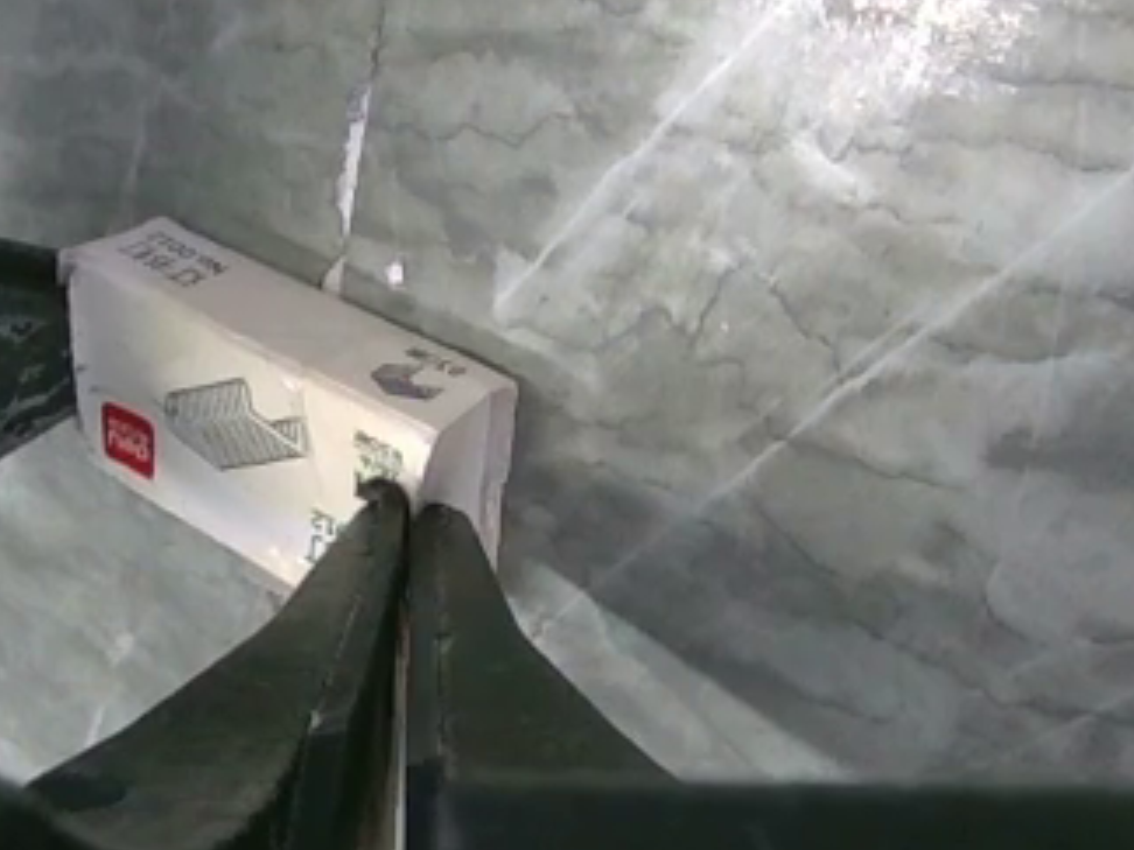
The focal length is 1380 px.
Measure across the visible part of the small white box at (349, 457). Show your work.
Real size ~ 5.6 cm
Edge pixels: (76, 332), (498, 526)
Size in the image = sqrt((498 - 76)**2 + (526 - 332)**2) = 464 px
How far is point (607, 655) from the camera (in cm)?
15.6
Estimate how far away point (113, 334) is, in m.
0.16
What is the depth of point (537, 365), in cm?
14.5
